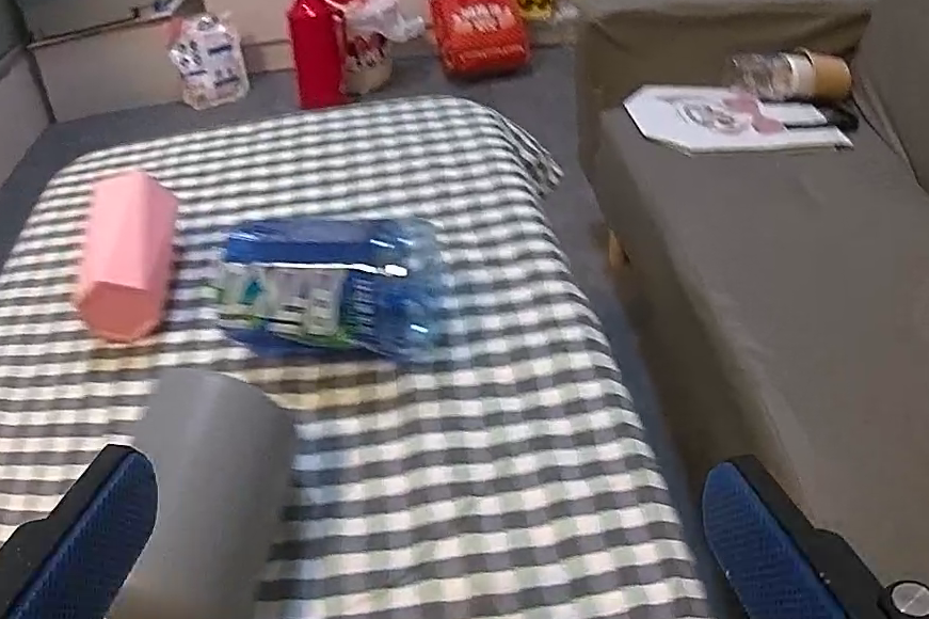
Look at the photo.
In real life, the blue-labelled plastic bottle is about 4.5 in long.
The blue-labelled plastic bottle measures 2.6 in across.
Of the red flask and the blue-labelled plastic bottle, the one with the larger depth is the red flask.
